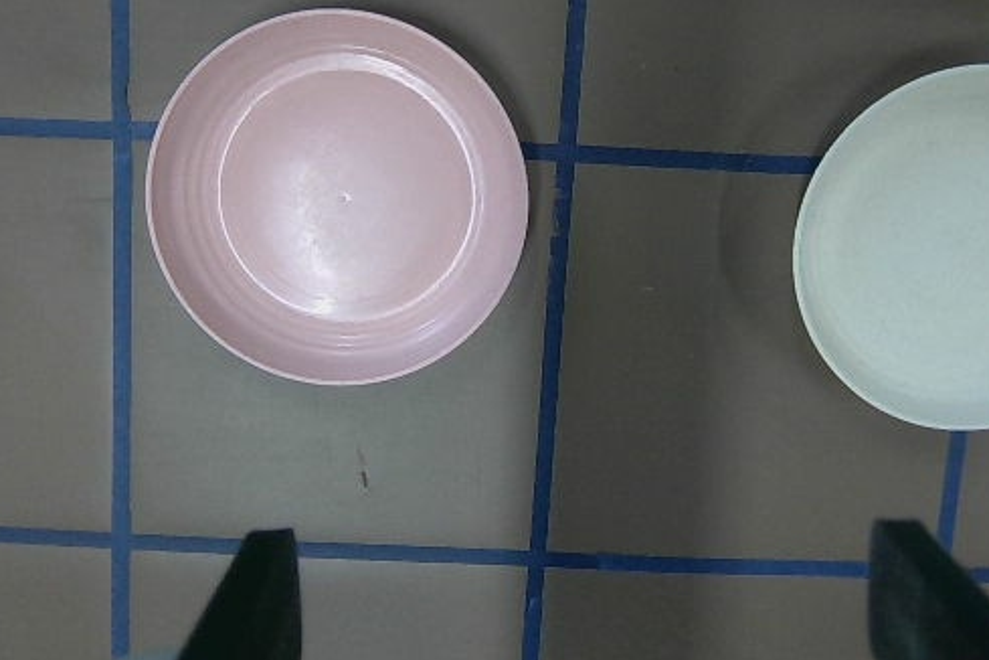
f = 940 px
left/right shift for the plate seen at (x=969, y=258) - 246 millimetres to the right.
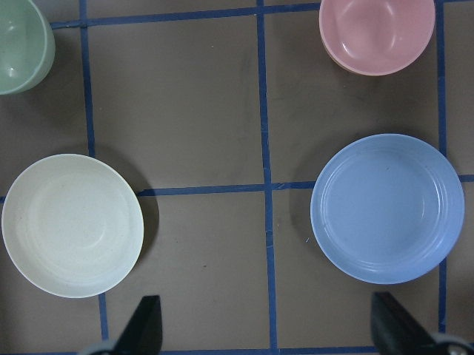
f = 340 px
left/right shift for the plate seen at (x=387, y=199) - 192 millimetres to the right.
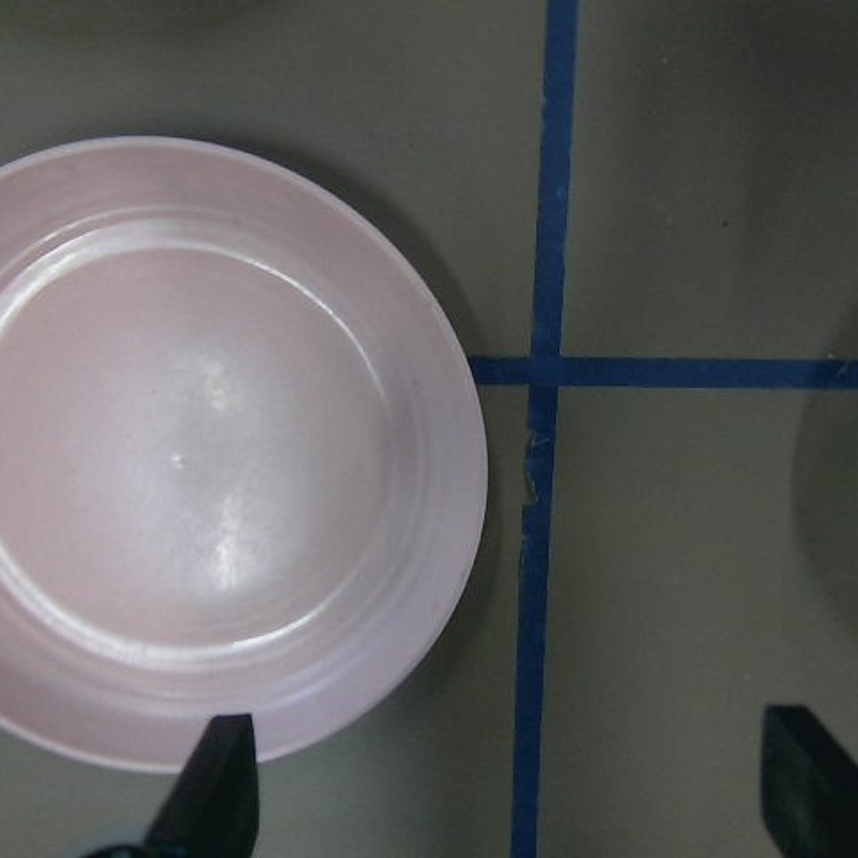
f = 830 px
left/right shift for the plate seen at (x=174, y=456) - 101 millimetres to the left.
